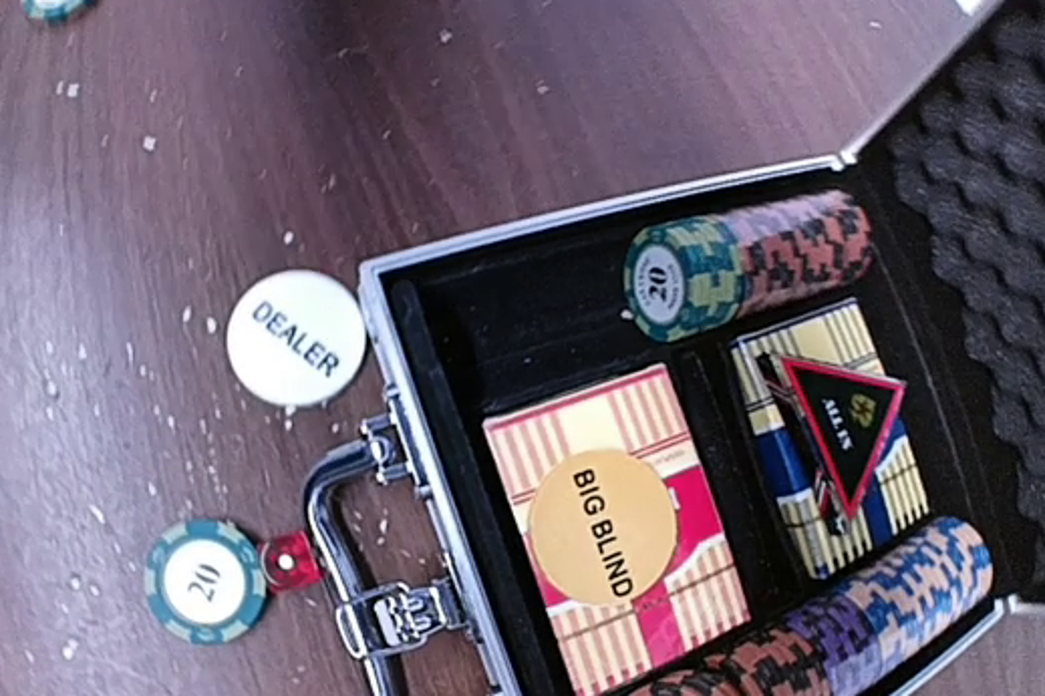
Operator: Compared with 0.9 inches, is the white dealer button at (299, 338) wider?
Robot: yes
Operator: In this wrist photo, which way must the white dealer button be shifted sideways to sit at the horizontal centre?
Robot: right
